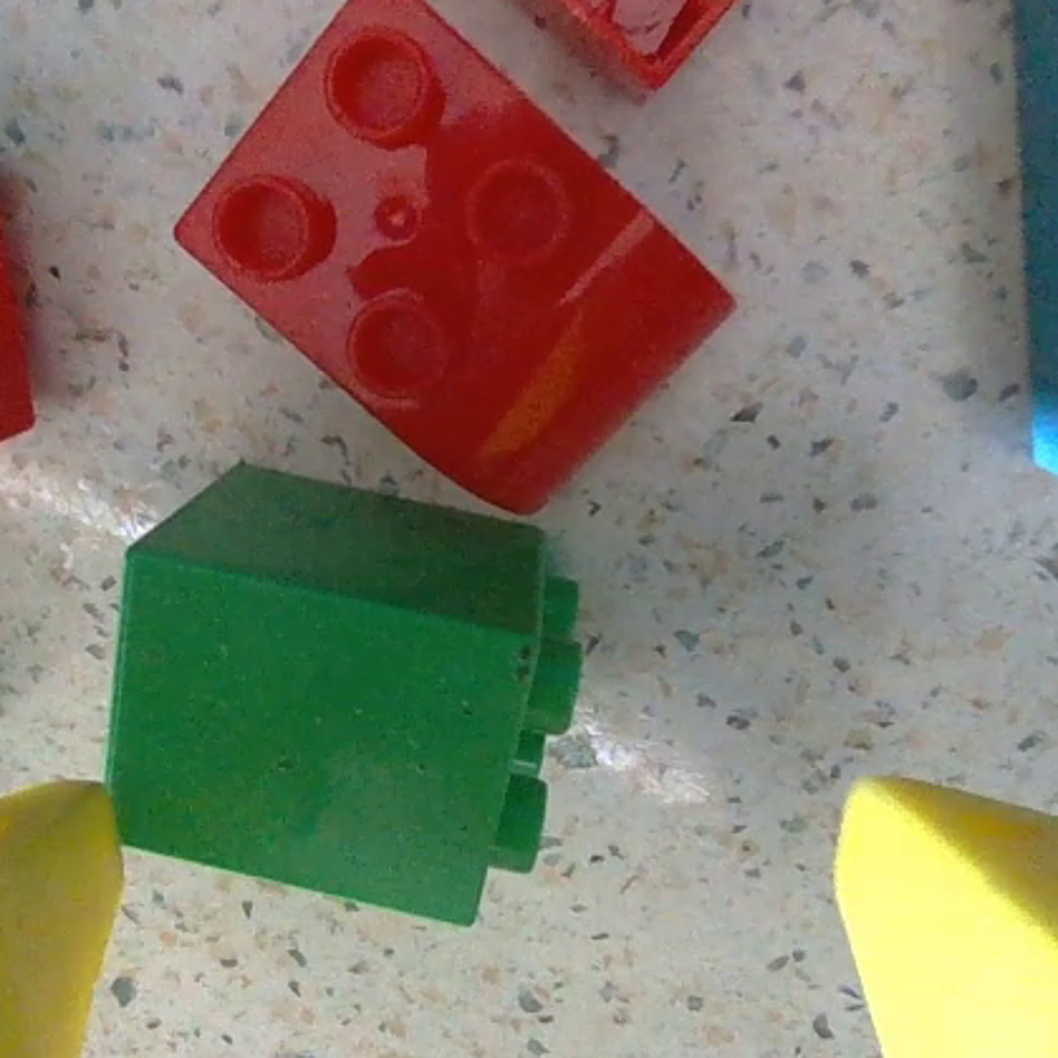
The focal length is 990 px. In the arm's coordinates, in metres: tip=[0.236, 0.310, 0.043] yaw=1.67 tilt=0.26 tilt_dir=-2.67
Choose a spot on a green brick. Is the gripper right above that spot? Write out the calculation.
Green brick: at (326, 693)
Where the gripper would land: (475, 829)
Error right in the image ≈ -0.014 m
Error up in the image ≈ 0.014 m
Image right, in the arm's axes = (cos(yaw), sin(yaw)) = (cos(1.67), sin(1.67)) = (-0.099, 0.995)
Image up, in the arm's axes = (-sin(yaw), cos(yaw)) = (-0.995, -0.099)
Move = error right * image right + error up * image up = -0.014 * (-0.099, 0.995) + 0.014 * (-0.995, -0.099) = (-0.013, -0.015) m
New position = tip + move = (0.236, 0.310) + (-0.013, -0.015) = (0.223, 0.295) m
Length of the move = sqrt((-0.013)^2 + (-0.015)^2) = 0.01985 m
Lined up (within 0.02 m)? 0.01985 < 0.02, so yes
